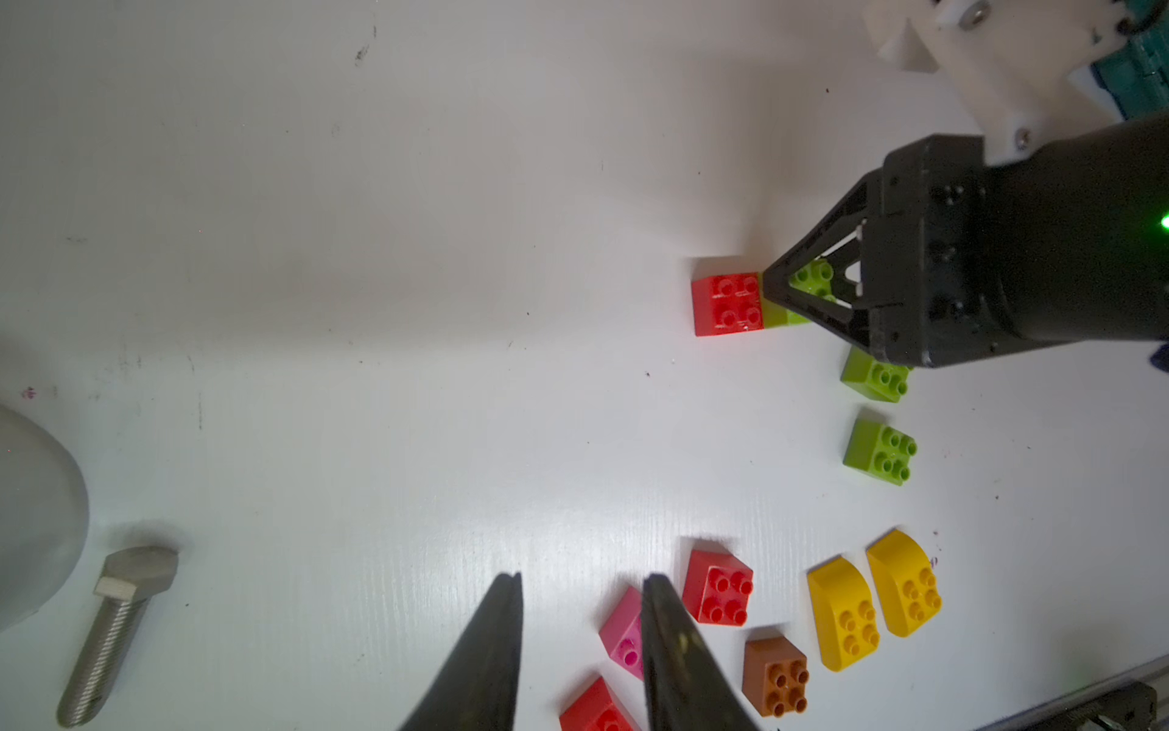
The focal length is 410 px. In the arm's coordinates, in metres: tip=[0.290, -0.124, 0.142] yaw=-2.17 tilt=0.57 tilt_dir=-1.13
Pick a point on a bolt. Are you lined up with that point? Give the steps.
Bolt: pixel (140, 569)
Spot straight below the gripper: (507, 469)
Error right in the image ~ -0.149 m
Error up in the image ~ -0.026 m
Image right, in the arm's axes = (cos(yaw), sin(yaw)) = (cos(-2.17), sin(-2.17)) = (-0.564, -0.826)
Image up, in the arm's axes = (-sin(yaw), cos(yaw)) = (0.826, -0.564)
Move = error right * image right + error up * image up = -0.149 * (-0.564, -0.826) + (-0.026) * (0.826, -0.564) = (0.063, 0.138) m
Goal = tip + move = (0.290, -0.124) + (0.063, 0.138) = (0.353, 0.014) m
Distance to move = sqrt(0.063**2 + 0.138**2) = 0.152 m
Lined up (within 0.02 m)? 0.152 >= 0.02, so no
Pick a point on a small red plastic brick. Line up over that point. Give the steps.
Small red plastic brick: pixel (720, 580)
Spot straight below the gripper: (507, 469)
Error right in the image ~ 0.119 m
Error up in the image ~ -0.064 m
Image right, in the arm's axes = (cos(yaw), sin(yaw)) = (cos(-2.17), sin(-2.17)) = (-0.564, -0.826)
Image up, in the arm's axes = (-sin(yaw), cos(yaw)) = (0.826, -0.564)
Move = error right * image right + error up * image up = 0.119 * (-0.564, -0.826) + (-0.064) * (0.826, -0.564) = (-0.120, -0.062) m
Goal = tip + move = (0.290, -0.124) + (-0.120, -0.062) = (0.170, -0.186) m
Distance to move = sqrt((-0.120)**2 + (-0.062)**2) = 0.135 m
Already lined up (within 0.02 m)? 0.135 >= 0.02, so no
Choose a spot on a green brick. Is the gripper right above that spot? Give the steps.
Green brick: pixel (878, 452)
Spot straight below the gripper: (507, 469)
Error right in the image ~ 0.240 m
Error up in the image ~ -0.002 m
Image right, in the arm's axes = (cos(yaw), sin(yaw)) = (cos(-2.17), sin(-2.17)) = (-0.564, -0.826)
Image up, in the arm's axes = (-sin(yaw), cos(yaw)) = (0.826, -0.564)
Move = error right * image right + error up * image up = 0.240 * (-0.564, -0.826) + (-0.002) * (0.826, -0.564) = (-0.137, -0.197) m
Goal = tip + move = (0.290, -0.124) + (-0.137, -0.197) = (0.153, -0.321) m
Distance to move = sqrt((-0.137)**2 + (-0.197)**2) = 0.240 m
Lined up (within 0.02 m)? 0.240 >= 0.02, so no
